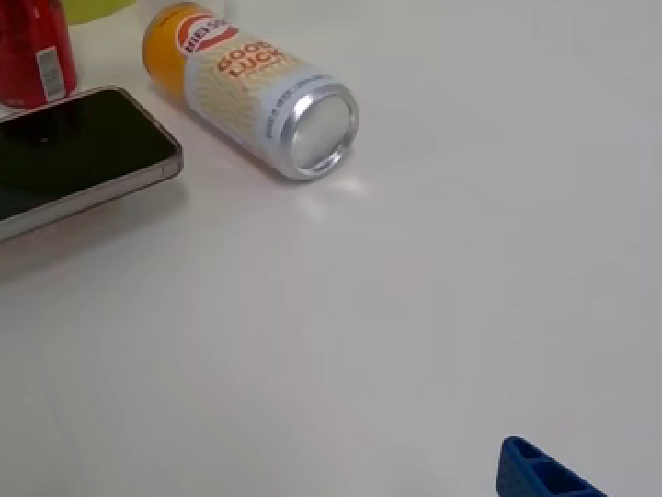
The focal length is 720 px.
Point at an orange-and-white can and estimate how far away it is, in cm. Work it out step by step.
Pixel: (289, 115)
Endpoints: (220, 130), (275, 47)
Size in pixels = √((275 - 220)² + (130 - 47)²) = 100 px
True size ≈ 5.1 cm
Depth = focal length × true size / size in pixels = 720 × 5.1 / 100 = 36.7 cm
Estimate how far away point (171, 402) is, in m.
0.274
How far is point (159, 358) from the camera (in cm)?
28.9
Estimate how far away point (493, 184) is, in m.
0.366
